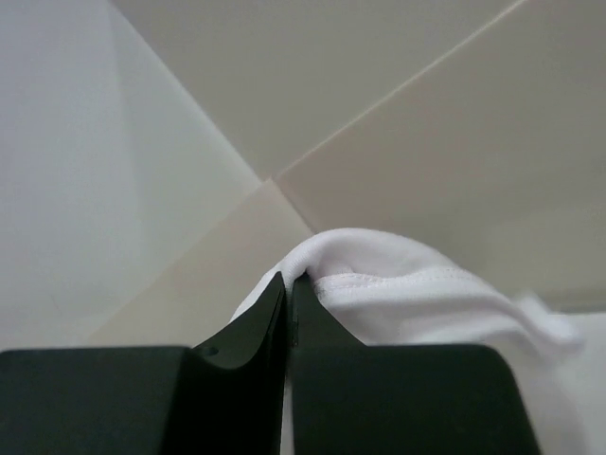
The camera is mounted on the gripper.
### What's the camera depth reading for pixel column 11, row 221? (Unit: centimeters) Number only.
66.8

### Relative to pixel column 551, row 233, how far back does pixel column 262, row 220 sit? (Unit: centimeters) Number only.
40.1

### Measure the straight-line distance from pixel column 214, row 278 to pixel column 448, row 95. (Unit: centimeters) Number only.
65.6

